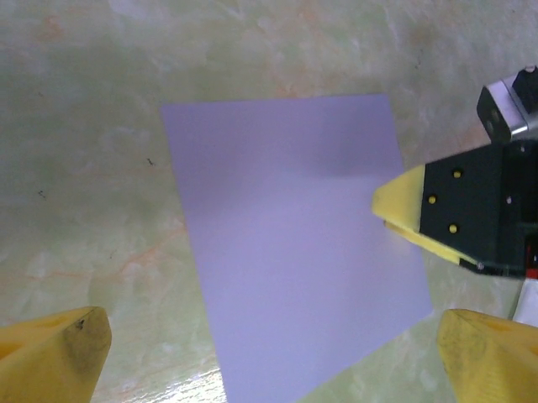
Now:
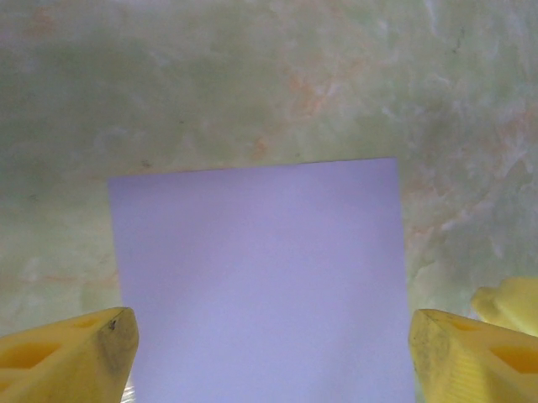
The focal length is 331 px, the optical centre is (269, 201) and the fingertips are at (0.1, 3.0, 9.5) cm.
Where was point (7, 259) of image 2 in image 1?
[15, 256]
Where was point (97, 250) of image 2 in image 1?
[105, 246]
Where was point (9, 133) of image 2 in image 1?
[20, 131]
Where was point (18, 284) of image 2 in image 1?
[26, 280]
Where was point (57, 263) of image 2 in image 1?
[66, 259]
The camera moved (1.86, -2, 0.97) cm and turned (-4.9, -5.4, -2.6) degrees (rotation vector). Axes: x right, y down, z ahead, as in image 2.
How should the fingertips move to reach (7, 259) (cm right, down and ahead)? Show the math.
Same point in image 1: (15, 256)
Lens distortion: small
Corrected for the turn = (15, 256) rotated by (4.9, 5.4, 2.6) degrees = (62, 215)
Parallax in x = 62 − 7 = 55 px
Pixels from centre = 62 − 269 = -207 px
Depth = (focal length × move right − pixels from centre × move ahead) / parallax = (331 × 1.86 − (-207) × 0.97) / 55 = (615.66 − (-200.79)) / 55 = 816.45 / 55 = 14.8 cm
Right of the camera = (x − centre x) × depth / focal length = (7 − 269) × 14.8 / 331 = -11.7 cm
Down from the camera = (y − centre y) × depth / focal length = (259 − 201) × 14.8 / 331 = 2.6 cm
Offset = (right, down, depth) − fingertips = (-11.7, 2.6, 14.8) − (0.1, 3.0, 9.5) = (-11.8, -0.4, 5.3) cm
If I closed now, would that point be between the fingertips? no
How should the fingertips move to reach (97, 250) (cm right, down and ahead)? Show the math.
Same point in image 1: (105, 246)
Lens distortion: small
Corrected for the turn = (105, 246) rotated by (4.9, 5.4, 2.6) degrees = (142, 210)
Parallax in x = 142 − 97 = 45 px
Pixels from centre = 142 − 269 = -127 px
Depth = (focal length × move right − pixels from centre × move ahead) / parallax = (331 × 1.86 − (-127) × 0.97) / 45 = (615.66 − (-123.19)) / 45 = 738.85 / 45 = 16.4 cm
Right of the camera = (x − centre x) × depth / focal length = (97 − 269) × 16.4 / 331 = -8.5 cm
Down from the camera = (y − centre y) × depth / focal length = (250 − 201) × 16.4 / 331 = 2.4 cm
Offset = (right, down, depth) − fingertips = (-8.5, 2.4, 16.4) − (0.1, 3.0, 9.5) = (-8.6, -0.6, 6.9) cm
If I closed now, would that point be between the fingertips? no
